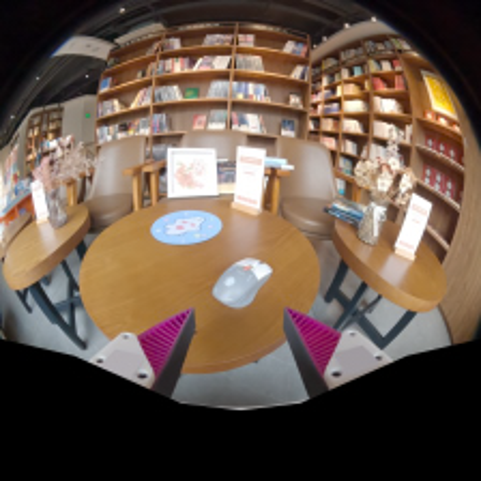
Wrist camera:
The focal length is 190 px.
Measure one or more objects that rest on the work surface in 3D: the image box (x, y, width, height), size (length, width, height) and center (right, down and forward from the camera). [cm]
1. gray computer mouse: [213, 258, 60, 51]; [10.5, 5.9, 3.8]; [0.6, 7.2, 32.2] cm

